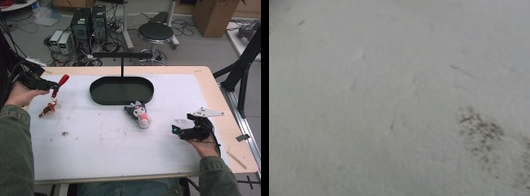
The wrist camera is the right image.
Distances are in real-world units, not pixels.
| straight-line distance point (370,175) to point (516,145) | 6 centimeters |
| depth to point (516,145) | 16 centimeters |
| camera depth of point (479,147) | 16 centimeters |
| less depth (point (379,108) vs point (509,1)) | point (379,108) |
| lens-to-point (370,175) distance | 15 centimeters |
| point (294,46) z distance from camera | 19 centimeters |
